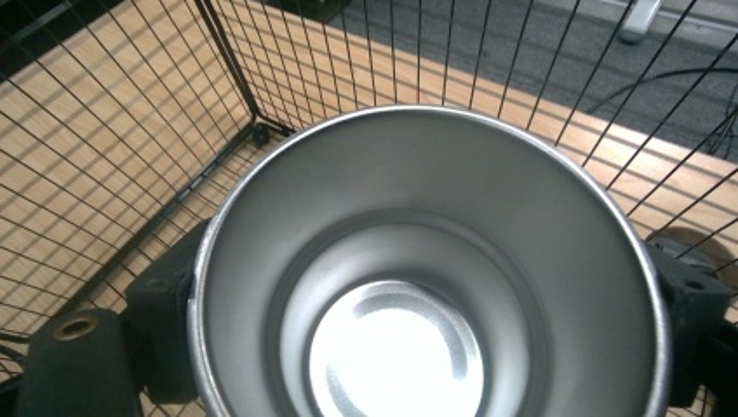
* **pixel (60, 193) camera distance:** 11.0 inches.
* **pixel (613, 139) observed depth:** 10.1 inches.
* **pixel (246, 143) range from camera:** 11.3 inches.
